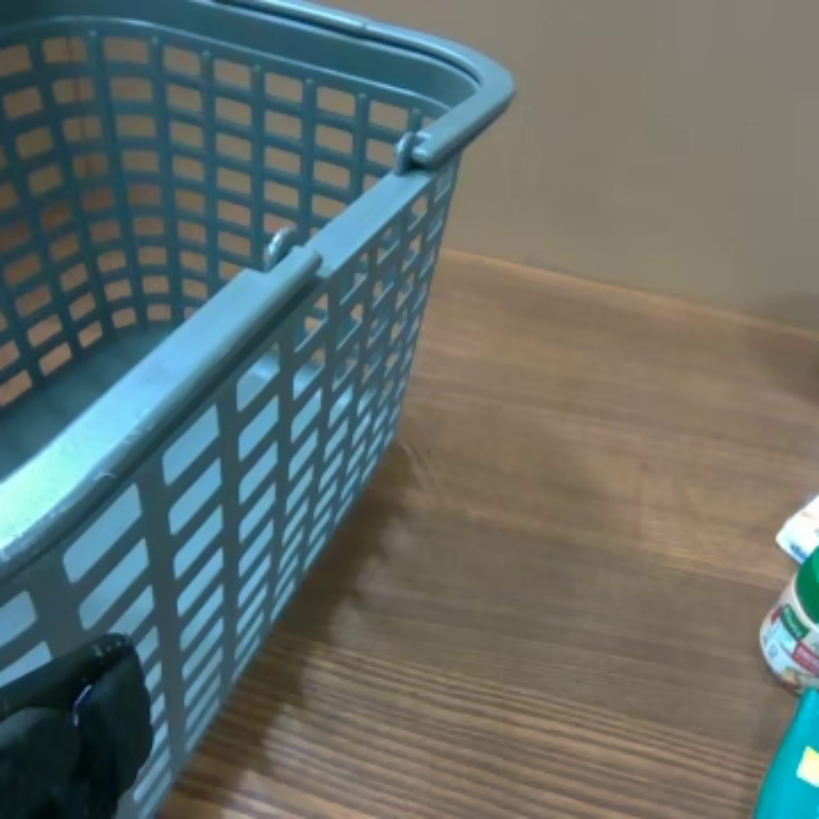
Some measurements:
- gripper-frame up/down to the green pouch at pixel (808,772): Down by 27.7 centimeters.
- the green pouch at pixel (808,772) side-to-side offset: Right by 16.4 centimeters.
